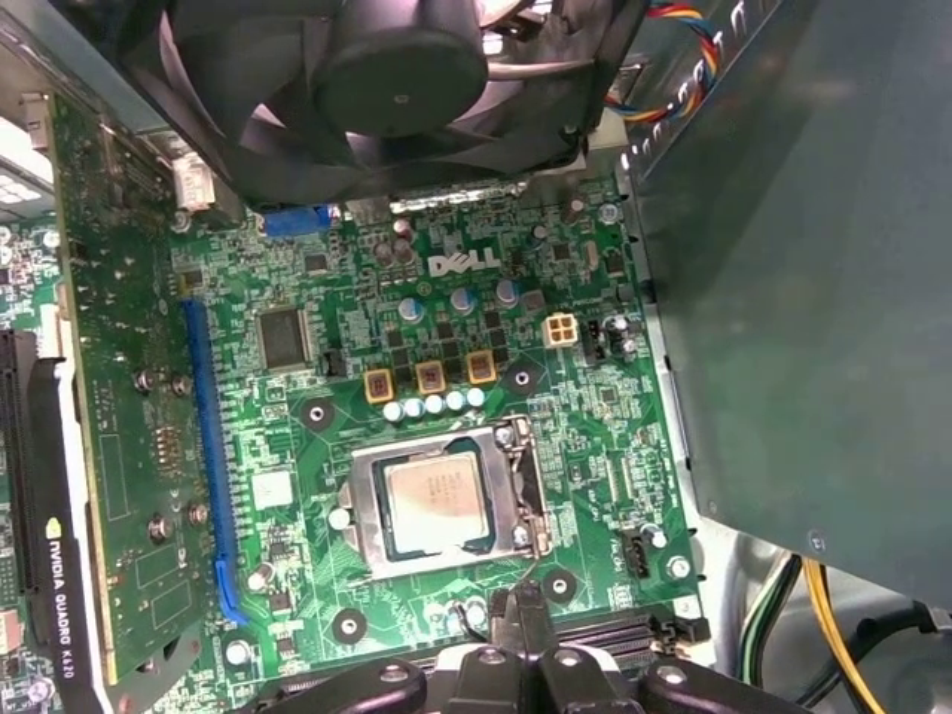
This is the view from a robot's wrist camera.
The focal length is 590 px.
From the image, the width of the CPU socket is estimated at 1.8 inches.
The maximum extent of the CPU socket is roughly 2.7 inches.
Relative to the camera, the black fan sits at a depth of 4.6 inches.
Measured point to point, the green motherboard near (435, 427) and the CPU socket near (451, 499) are 1.0 inches apart.
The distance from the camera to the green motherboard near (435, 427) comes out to 8.4 inches.
